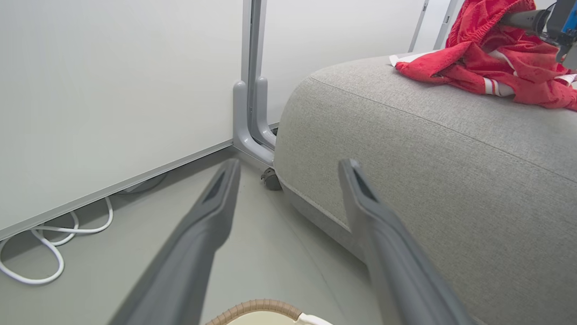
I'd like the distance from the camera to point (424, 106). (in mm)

It's 346 mm away.

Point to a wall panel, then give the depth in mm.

(87, 69), 417 mm

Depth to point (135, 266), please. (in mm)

I'd say 493 mm.

